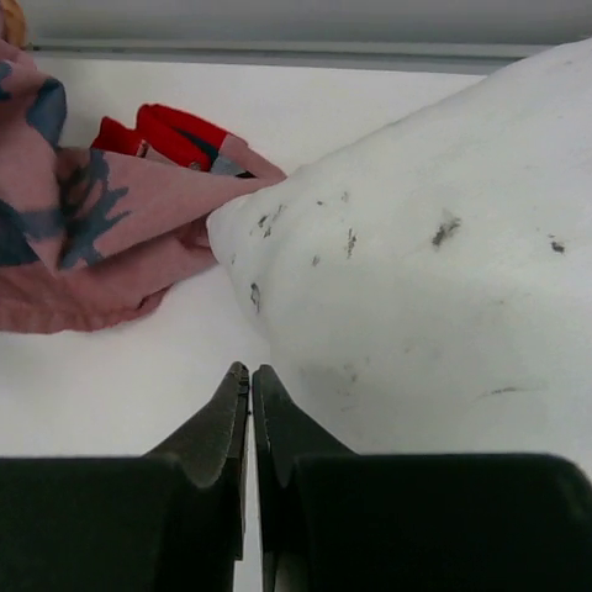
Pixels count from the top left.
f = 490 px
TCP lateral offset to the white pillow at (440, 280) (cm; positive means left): -7.4
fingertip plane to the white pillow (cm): 4.6
